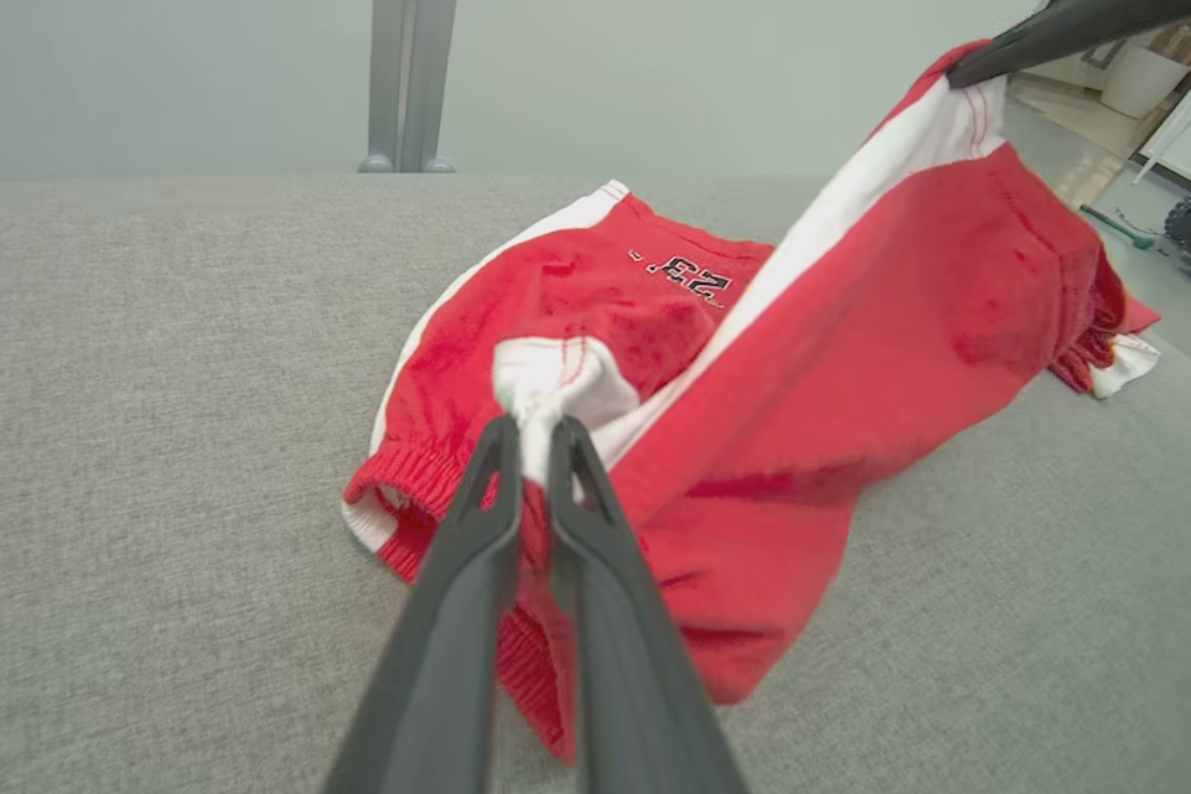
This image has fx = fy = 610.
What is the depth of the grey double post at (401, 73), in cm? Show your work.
Real size ≈ 8.0 cm
Opposite edges: (369, 72), (446, 75)
Size in the image = √((446 - 369)² + (75 - 72)²) = 77 px
Distance = focal length · real size / size in the image = 610 · 8.0 / 77 = 63.4 cm
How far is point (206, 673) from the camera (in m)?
0.160
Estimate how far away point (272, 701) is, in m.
0.160
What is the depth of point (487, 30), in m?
0.624
